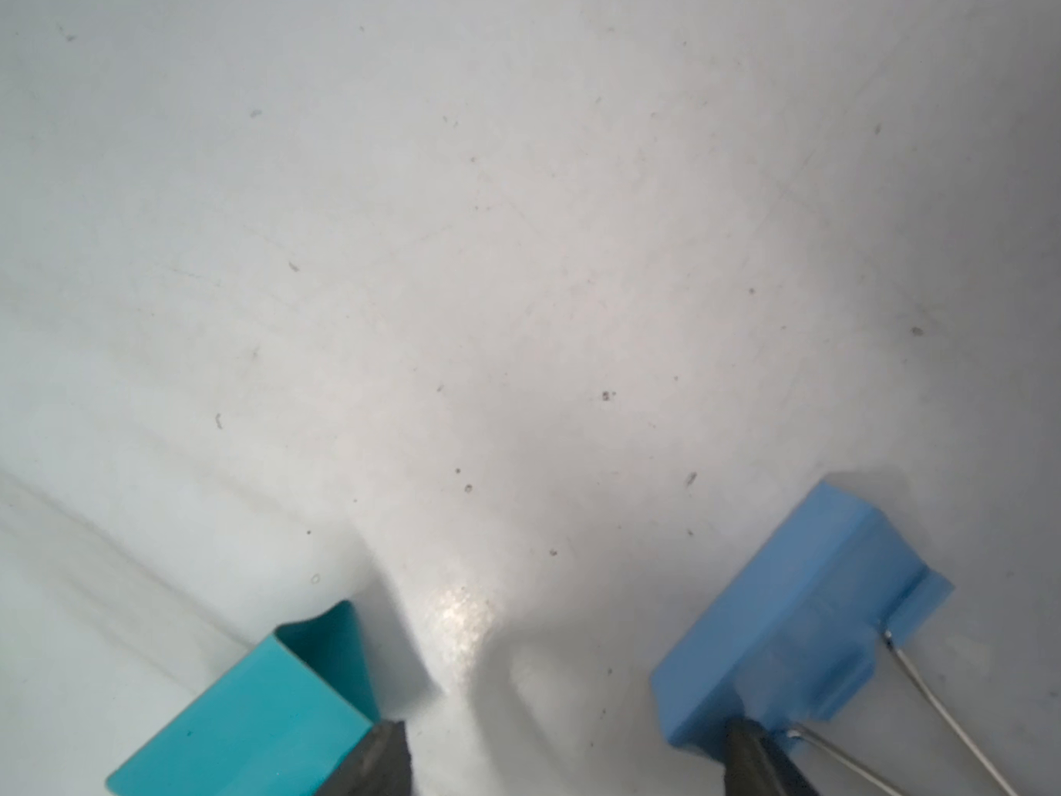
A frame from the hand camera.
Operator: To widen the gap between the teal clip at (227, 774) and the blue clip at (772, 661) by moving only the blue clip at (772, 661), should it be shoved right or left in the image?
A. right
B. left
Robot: A
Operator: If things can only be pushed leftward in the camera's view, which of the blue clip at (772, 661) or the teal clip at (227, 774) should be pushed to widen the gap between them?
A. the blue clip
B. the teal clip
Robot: B
